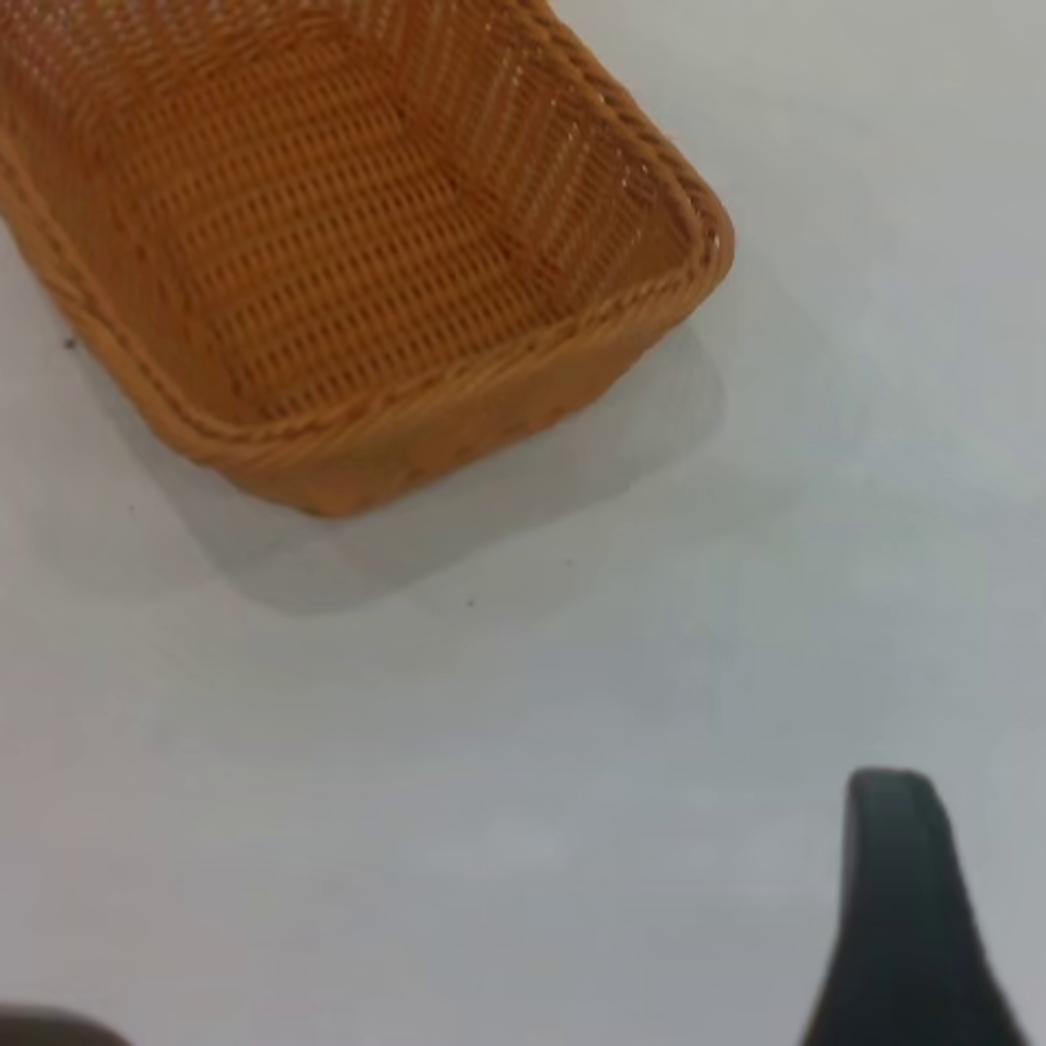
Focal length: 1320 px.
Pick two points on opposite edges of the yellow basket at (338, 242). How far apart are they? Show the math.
Physical span: about 22.2 cm
Edge pixels: (25, 258), (733, 258)
Span in the image = 733 - 25 = 708 px
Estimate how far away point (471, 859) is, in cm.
43.0
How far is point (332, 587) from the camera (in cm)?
47.5
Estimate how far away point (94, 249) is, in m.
0.452
